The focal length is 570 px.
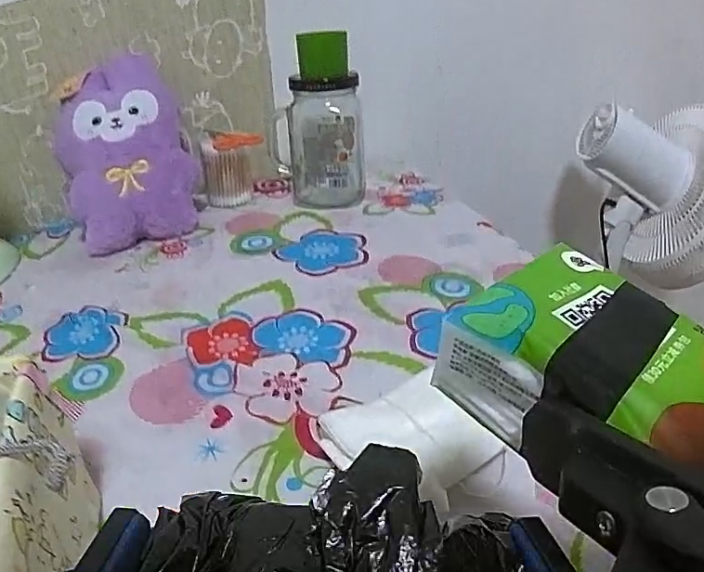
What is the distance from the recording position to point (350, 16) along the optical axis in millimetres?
660

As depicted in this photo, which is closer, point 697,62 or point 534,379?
point 534,379

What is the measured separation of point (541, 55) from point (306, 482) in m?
0.726

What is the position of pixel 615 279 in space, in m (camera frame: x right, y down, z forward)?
(0.069, -0.004, 0.139)

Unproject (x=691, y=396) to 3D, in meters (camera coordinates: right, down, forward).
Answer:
(0.074, 0.021, 0.107)

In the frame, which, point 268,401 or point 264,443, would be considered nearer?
point 264,443

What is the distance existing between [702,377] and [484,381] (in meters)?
0.052

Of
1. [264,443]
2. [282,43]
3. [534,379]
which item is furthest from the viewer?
[282,43]

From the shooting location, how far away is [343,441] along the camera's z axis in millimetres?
275

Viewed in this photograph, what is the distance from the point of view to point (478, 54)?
29.01 inches

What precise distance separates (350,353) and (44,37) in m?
0.512

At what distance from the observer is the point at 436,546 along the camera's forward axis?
92mm

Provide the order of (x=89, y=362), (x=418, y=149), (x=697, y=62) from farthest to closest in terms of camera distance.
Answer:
(x=697, y=62)
(x=418, y=149)
(x=89, y=362)

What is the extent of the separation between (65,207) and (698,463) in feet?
2.302

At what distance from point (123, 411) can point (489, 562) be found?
0.967 ft

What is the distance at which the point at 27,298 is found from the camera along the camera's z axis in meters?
0.471

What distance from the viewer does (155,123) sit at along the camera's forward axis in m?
0.551

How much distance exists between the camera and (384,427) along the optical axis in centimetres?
28.0

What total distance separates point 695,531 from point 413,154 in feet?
2.440

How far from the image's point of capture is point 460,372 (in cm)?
13.4

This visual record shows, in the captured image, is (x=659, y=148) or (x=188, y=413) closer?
(x=188, y=413)

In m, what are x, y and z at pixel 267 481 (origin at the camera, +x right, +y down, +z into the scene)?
(-0.043, 0.100, 0.279)

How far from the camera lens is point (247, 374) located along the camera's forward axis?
0.359m
